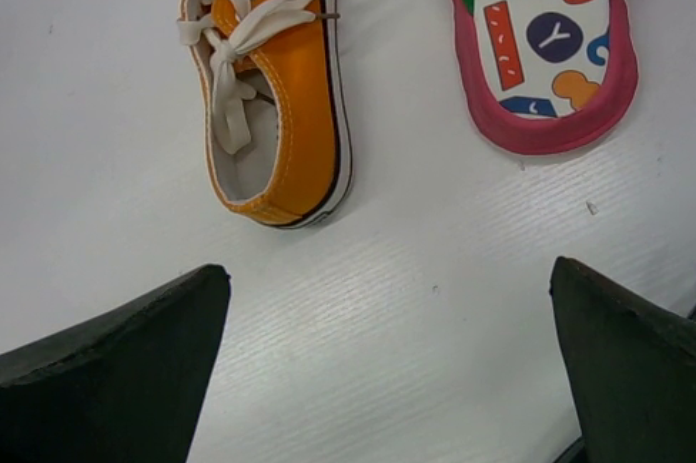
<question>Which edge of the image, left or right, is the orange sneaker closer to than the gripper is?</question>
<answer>left</answer>
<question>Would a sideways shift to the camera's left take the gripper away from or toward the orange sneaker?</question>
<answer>toward</answer>
